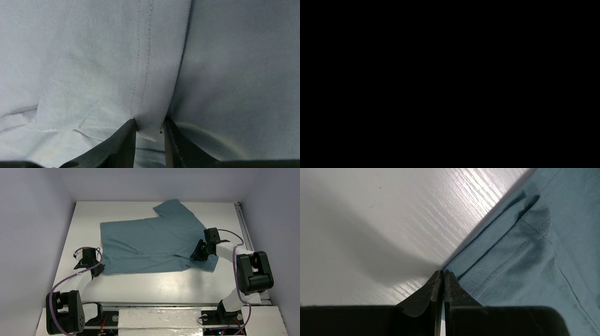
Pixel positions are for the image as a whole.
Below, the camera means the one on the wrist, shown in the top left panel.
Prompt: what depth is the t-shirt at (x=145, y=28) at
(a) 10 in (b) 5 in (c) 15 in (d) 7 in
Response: b

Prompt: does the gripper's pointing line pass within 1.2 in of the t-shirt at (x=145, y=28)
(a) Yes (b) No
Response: b

